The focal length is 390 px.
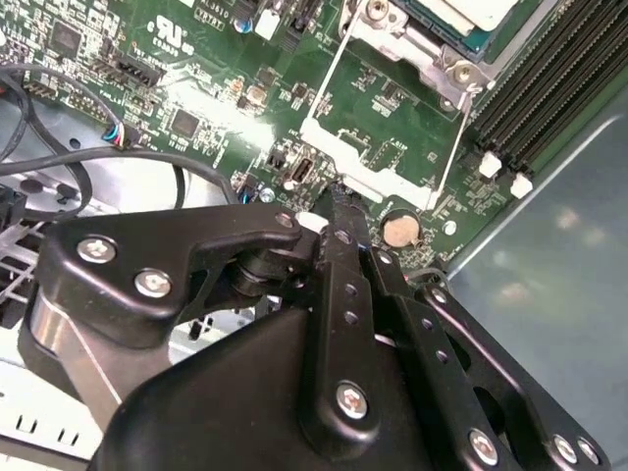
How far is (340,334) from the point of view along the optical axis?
0.076 metres

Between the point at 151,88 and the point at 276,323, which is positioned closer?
the point at 276,323

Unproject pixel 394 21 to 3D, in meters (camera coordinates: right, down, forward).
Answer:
(0.034, -0.086, 0.157)

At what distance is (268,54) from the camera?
16.9 centimetres

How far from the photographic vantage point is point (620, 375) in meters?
0.274

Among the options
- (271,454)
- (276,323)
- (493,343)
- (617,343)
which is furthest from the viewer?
(617,343)

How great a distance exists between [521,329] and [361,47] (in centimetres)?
19.3

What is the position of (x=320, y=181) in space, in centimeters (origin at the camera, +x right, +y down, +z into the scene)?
(0.4, -2.7, 20.1)

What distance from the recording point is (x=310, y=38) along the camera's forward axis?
0.165 metres

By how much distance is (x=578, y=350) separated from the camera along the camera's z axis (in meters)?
0.258

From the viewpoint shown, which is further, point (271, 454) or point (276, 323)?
point (276, 323)

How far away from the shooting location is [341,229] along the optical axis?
134 mm

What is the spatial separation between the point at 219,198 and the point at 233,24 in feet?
0.307

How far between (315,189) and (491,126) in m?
0.089

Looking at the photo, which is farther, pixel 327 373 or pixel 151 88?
pixel 151 88

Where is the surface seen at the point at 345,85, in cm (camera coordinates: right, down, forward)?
(1.5, -6.7, 17.5)

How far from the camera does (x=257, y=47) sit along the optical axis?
16.7cm

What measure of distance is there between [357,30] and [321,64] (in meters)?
0.021

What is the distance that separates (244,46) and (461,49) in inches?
3.62

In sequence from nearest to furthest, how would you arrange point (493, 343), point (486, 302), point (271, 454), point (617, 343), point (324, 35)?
point (271, 454), point (493, 343), point (324, 35), point (486, 302), point (617, 343)

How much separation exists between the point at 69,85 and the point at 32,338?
0.486 ft

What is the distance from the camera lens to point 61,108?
19.4cm

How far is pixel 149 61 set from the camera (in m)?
0.171
